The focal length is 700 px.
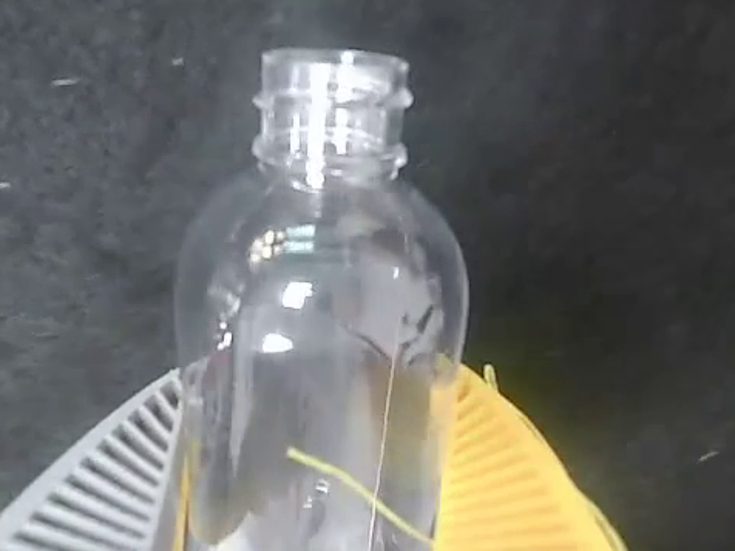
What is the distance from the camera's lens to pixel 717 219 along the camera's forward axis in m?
0.125

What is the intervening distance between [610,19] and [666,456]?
0.083 m

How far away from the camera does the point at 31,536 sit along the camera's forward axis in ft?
0.271

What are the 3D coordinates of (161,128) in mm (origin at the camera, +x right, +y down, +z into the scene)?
(-34, -24, 114)

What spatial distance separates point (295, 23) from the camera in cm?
11.0

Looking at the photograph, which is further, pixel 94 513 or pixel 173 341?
pixel 173 341

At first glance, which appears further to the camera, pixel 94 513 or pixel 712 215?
pixel 712 215

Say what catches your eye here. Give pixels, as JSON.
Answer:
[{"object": "held bottle", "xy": [323, 292]}]

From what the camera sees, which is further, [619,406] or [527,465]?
[619,406]

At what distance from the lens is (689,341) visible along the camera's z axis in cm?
13.4

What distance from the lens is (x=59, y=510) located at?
3.44 inches

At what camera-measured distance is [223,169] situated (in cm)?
11.7

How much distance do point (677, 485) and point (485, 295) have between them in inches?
2.26

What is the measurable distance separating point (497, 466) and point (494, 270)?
0.124 feet

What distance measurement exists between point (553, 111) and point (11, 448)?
11.8cm

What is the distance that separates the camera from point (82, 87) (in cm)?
11.1

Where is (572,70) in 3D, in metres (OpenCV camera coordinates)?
(0.033, -0.033, 0.117)

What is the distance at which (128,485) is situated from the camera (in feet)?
0.309
